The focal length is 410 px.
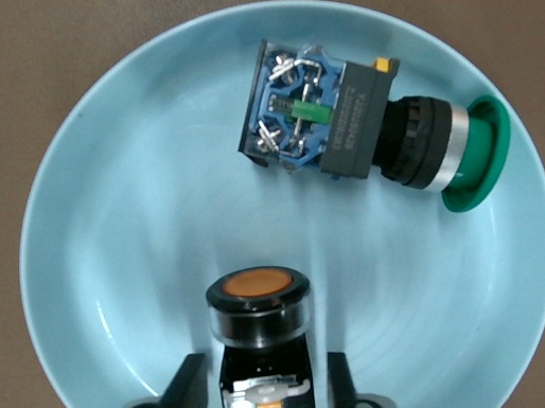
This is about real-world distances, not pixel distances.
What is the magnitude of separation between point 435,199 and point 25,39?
6.07 inches

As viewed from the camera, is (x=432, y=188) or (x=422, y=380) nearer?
(x=432, y=188)

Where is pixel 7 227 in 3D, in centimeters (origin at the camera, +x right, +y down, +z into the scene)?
(-9.7, 0.9, 15.5)

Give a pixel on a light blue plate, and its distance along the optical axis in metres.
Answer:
(108,225), 0.151 metres

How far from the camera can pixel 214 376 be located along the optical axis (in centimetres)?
16.4

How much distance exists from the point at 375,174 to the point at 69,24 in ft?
0.386

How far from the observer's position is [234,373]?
0.432ft

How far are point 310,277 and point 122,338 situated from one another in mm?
77

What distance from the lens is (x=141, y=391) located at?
163 millimetres

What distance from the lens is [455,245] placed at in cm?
15.6

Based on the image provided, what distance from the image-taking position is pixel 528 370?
0.171 m

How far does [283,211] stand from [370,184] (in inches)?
1.33

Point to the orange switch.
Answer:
[261,312]

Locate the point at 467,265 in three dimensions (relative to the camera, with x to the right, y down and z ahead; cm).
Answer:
(7.7, 2.4, 15.8)

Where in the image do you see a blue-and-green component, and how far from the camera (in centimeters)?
(343,121), 12.0 centimeters

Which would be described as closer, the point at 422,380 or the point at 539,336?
the point at 539,336

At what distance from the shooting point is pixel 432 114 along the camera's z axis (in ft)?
0.403

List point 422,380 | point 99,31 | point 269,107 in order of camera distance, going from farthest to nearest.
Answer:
1. point 422,380
2. point 99,31
3. point 269,107

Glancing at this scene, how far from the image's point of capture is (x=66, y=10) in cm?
14.3

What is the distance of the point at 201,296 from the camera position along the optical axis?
0.520ft
